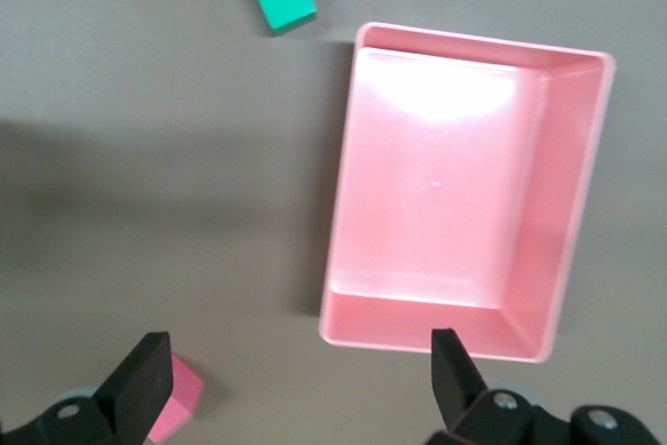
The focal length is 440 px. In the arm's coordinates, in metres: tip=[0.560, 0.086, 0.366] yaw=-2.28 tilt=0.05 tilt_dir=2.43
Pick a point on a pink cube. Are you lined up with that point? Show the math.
Pink cube: pixel (180, 408)
Spot straight below the gripper: (318, 175)
Gap right in the picture ≈ -0.166 m
Gap up in the picture ≈ -0.265 m
Picture right, in the arm's axes = (cos(yaw), sin(yaw)) = (cos(-2.28), sin(-2.28)) = (-0.651, -0.759)
Picture up, in the arm's axes = (-sin(yaw), cos(yaw)) = (0.759, -0.651)
Move = gap right × picture right + gap up × picture up = -0.166 × (-0.651, -0.759) + (-0.265) × (0.759, -0.651) = (-0.093, 0.299) m
New position = tip + move = (0.560, 0.086) + (-0.093, 0.299) = (0.467, 0.385) m
Length of the move = √((-0.093)² + 0.299²) = 0.313 m
Lined up (within 0.02 m)? 0.313 ≥ 0.02, so no
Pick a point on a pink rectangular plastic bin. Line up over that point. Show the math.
Pink rectangular plastic bin: pixel (471, 133)
Spot straight below the gripper: (318, 175)
Gap right in the picture ≈ 0.181 m
Gap up in the picture ≈ 0.047 m
Picture right, in the arm's axes = (cos(yaw), sin(yaw)) = (cos(-2.28), sin(-2.28)) = (-0.651, -0.759)
Picture up, in the arm's axes = (-sin(yaw), cos(yaw)) = (0.759, -0.651)
Move = gap right × picture right + gap up × picture up = 0.181 × (-0.651, -0.759) + 0.047 × (0.759, -0.651) = (-0.082, -0.168) m
New position = tip + move = (0.560, 0.086) + (-0.082, -0.168) = (0.478, -0.082) m
Length of the move = √((-0.082)² + (-0.168)²) = 0.187 m
Lined up to begin with (within 0.02 m)? 0.187 ≥ 0.02, so no
